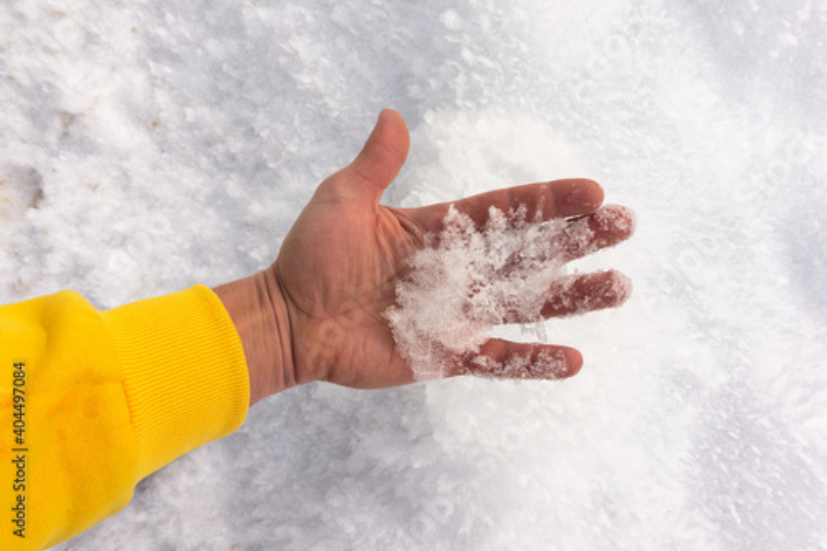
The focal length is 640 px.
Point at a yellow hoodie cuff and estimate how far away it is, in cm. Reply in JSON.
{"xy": [179, 373], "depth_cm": 33.3}
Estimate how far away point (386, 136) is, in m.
0.355
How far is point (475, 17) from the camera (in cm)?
46.1
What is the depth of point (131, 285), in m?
0.402
